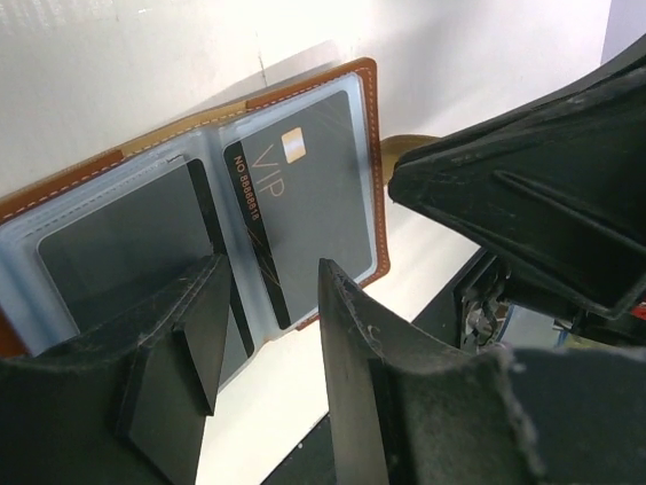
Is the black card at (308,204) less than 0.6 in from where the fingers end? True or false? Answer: False
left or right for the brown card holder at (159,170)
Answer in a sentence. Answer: To grasp the brown card holder at (159,170), the jaws have to slide left.
